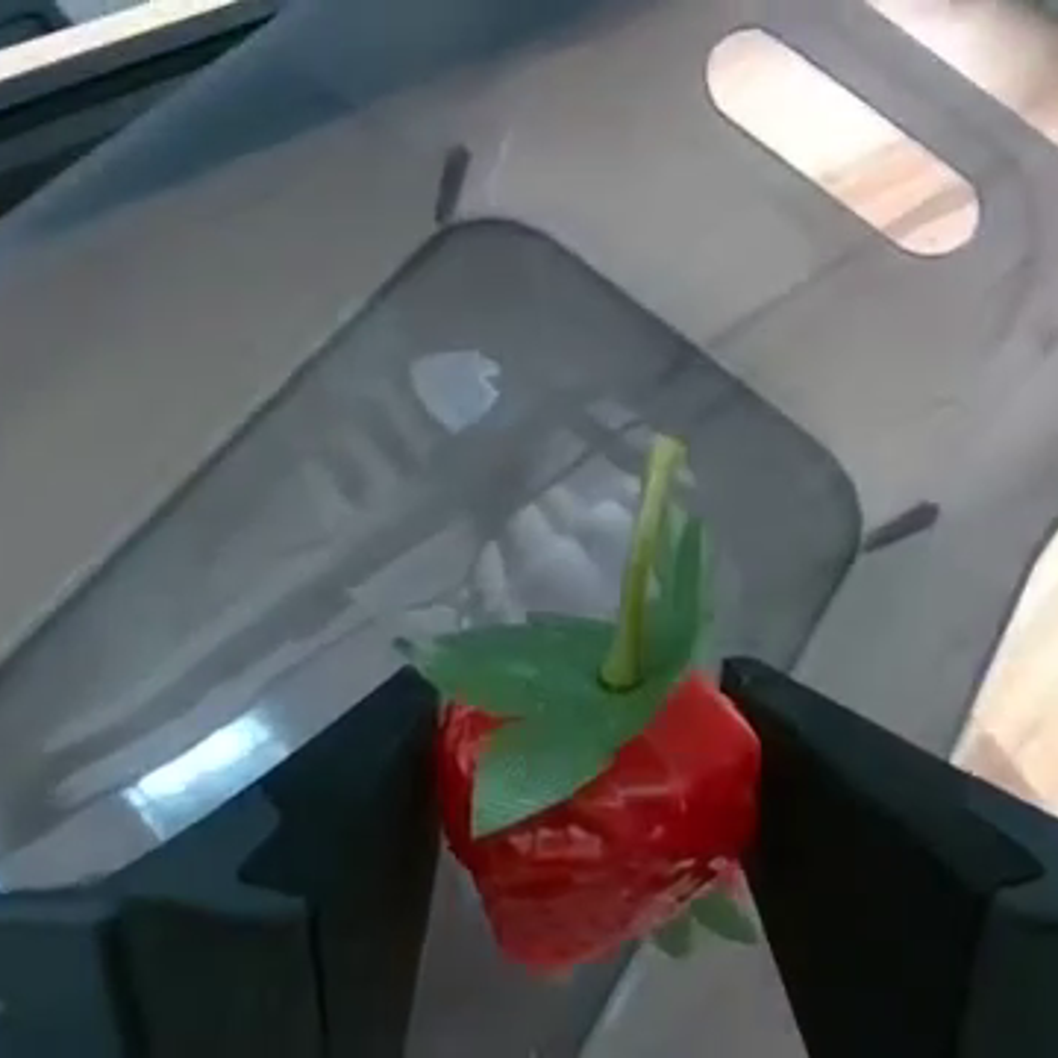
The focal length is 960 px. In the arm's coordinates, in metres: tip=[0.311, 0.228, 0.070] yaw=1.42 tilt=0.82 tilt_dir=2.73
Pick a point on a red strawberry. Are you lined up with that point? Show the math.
Red strawberry: at (606, 792)
Going straight down, the gripper lands at: (576, 704)
Error right in the picture: about -0.006 m (as if seen from straight overhead; perspective puts the point's pixel right of the landing spot)
Error up in the picture: about -0.013 m
Picture right, in the arm's axes = (cos(yaw), sin(yaw)) = (cos(1.42), sin(1.42)) = (0.150, 0.989)
Picture up, in the arm's axes = (-sin(yaw), cos(yaw)) = (-0.989, 0.150)
Move = error right * picture right + error up * picture up = -0.006 * (0.150, 0.989) + (-0.013) * (-0.989, 0.150) = (0.012, -0.008) m
Goal = tip + move = (0.311, 0.228) + (0.012, -0.008) = (0.323, 0.220) m
Length of the move = sqrt(0.012^2 + (-0.008)^2) = 0.014 m
Lined up (within 0.02 m)? 0.014 < 0.02, so yes
